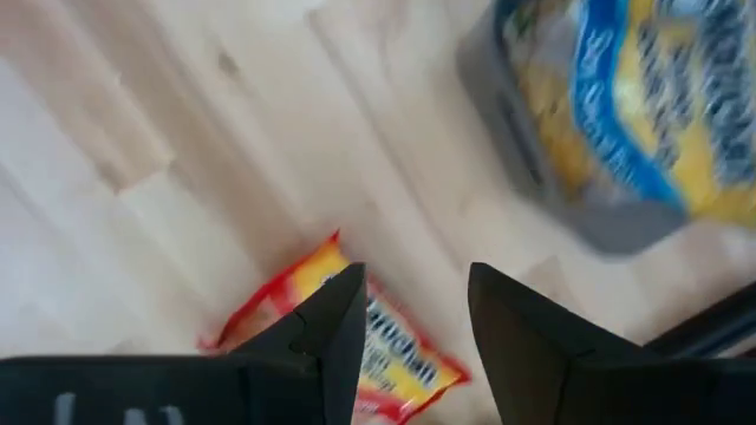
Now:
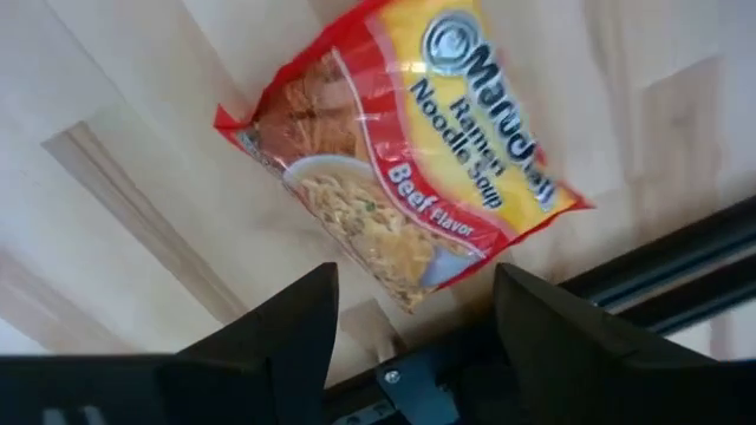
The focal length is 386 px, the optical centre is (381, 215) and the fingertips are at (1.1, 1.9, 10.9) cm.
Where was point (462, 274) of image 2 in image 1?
out of view
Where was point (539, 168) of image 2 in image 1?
[421, 355]
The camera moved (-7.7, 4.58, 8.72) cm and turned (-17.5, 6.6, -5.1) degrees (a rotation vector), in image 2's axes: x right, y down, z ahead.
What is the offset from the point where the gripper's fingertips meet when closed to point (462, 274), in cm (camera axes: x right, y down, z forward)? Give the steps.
Same point in image 1: out of view, so can't triangulate
Estimated depth: about 19.7 cm
Right of the camera = (x - centre x) * depth / focal length = (462 - 381) * 19.7 / 386 = 4.1 cm
Down from the camera = (y - centre y) * depth / focal length = (274 - 215) * 19.7 / 386 = 3.0 cm
Offset = (right, down, depth) - fingertips = (4.1, 3.0, 19.7) - (1.1, 1.9, 10.9) = (3.0, 1.1, 8.8) cm
Is that point where the fingertips would close? no
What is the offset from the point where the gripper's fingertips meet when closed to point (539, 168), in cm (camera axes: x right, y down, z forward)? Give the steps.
Same point in image 1: (421, 355)
Lens distortion: small
With the camera's turn undone = (421, 355) rotated by (17.5, -6.6, 5.1) degrees = (368, 232)
Disparity in x = 368 - 539 = -171 px
Pixels from centre = 368 - 381 = -13 px
Depth = (focal length * move right - pixels from centre * move ahead) / disparity = (386 * (-7.7) - (-13) * 8.72) / (-171) = (-2972.2 - (-113.36)) / (-171) = -2858.84 / (-171) = 16.7 cm
Right of the camera = (x - centre x) * depth / focal length = (539 - 381) * 16.7 / 386 = 6.8 cm
Down from the camera = (y - centre y) * depth / focal length = (168 - 215) * 16.7 / 386 = -2.0 cm
Offset = (right, down, depth) - fingertips = (6.8, -2.0, 16.7) - (1.1, 1.9, 10.9) = (5.7, -3.9, 5.8) cm
Is that point where the fingertips would close? no
